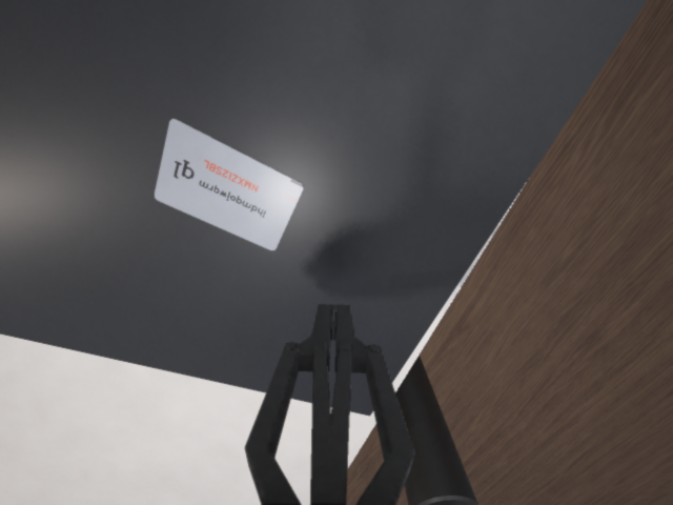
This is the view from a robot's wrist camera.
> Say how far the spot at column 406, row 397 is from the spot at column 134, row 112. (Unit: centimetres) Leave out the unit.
49.9
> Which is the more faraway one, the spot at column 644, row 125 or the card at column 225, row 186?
spot at column 644, row 125
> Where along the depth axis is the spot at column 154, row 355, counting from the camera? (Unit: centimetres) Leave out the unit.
22.5
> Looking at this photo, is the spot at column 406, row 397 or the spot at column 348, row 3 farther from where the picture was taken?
spot at column 406, row 397
